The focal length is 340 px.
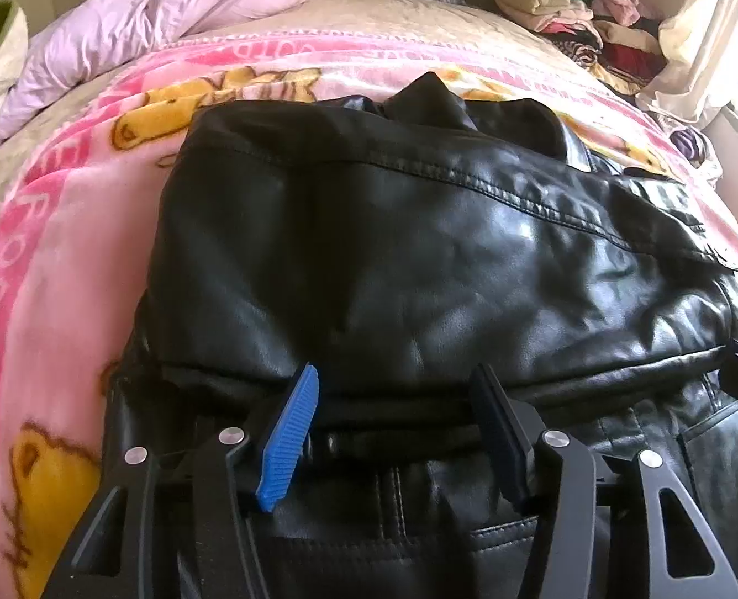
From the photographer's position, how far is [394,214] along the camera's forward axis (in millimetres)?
136

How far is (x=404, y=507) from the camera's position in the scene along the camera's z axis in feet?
0.335

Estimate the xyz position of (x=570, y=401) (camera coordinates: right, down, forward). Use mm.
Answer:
(82, 43, 117)

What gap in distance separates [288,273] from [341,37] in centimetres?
47.8

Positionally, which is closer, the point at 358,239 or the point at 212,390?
the point at 212,390

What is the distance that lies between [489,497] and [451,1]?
1.789 meters

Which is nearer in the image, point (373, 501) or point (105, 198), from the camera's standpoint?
point (373, 501)

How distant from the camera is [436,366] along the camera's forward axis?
0.354 feet

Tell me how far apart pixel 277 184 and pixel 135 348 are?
0.296 feet

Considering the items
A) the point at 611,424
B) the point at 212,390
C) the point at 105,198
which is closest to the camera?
the point at 212,390

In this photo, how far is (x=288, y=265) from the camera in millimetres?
118

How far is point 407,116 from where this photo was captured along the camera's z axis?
0.217 meters

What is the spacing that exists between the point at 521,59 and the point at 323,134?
0.732 m

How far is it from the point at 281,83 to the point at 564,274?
0.942 ft

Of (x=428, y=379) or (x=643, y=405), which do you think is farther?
(x=643, y=405)

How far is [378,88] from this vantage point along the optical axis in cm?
29.2

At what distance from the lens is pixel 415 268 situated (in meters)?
0.126

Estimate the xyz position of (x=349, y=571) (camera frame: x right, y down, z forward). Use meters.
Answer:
(-0.008, 0.088, 0.084)

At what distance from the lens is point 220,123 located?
0.157m

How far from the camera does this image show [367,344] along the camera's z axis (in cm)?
10.8

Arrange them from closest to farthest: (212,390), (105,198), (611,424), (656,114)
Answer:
(212,390)
(611,424)
(105,198)
(656,114)

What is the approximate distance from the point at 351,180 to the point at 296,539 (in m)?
0.140

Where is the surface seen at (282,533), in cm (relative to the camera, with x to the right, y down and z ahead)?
(-3.0, 7.8, 9.1)
